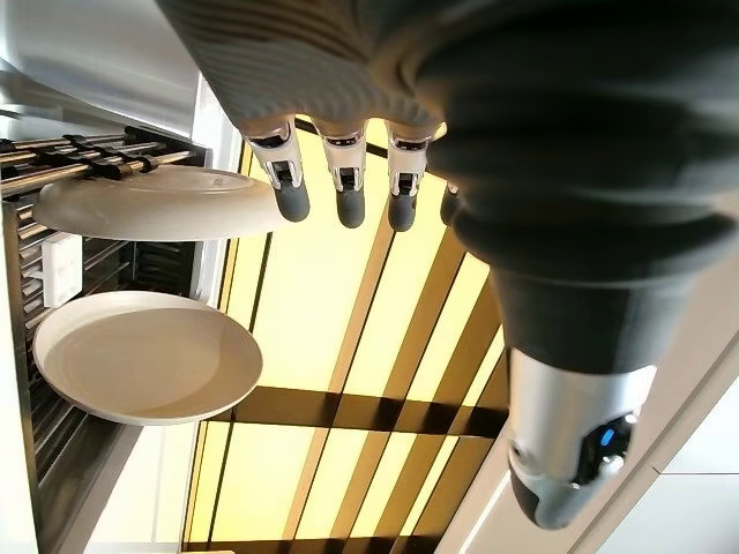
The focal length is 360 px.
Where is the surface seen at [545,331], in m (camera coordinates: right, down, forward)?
(0.030, 0.006, 0.063)

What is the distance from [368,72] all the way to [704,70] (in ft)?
0.168

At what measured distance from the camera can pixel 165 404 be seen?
32.8 cm

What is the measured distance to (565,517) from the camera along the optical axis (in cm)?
8.4

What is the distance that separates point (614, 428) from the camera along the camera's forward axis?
0.222 feet

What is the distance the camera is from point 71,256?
306 millimetres

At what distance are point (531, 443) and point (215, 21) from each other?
0.101 m

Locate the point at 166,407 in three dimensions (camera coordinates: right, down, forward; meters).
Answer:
(-0.186, 0.097, 0.325)

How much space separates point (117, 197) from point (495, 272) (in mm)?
261

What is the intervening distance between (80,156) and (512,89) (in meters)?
0.328

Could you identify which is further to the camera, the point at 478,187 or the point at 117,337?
the point at 117,337

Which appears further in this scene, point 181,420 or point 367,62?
point 181,420

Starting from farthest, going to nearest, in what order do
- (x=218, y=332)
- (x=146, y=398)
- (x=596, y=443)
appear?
(x=218, y=332), (x=146, y=398), (x=596, y=443)

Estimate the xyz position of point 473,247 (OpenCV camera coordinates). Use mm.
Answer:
(19, -10, 68)

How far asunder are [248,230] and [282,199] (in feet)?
0.441

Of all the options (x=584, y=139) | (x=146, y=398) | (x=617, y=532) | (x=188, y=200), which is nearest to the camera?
(x=584, y=139)

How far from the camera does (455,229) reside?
72 mm

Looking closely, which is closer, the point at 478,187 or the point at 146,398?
the point at 478,187

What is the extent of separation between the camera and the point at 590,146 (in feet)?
0.157

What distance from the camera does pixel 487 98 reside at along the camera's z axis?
5.2 cm

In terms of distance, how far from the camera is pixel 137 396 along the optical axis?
321 mm

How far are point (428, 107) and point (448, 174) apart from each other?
0.039 ft

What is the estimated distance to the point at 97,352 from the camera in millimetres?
333
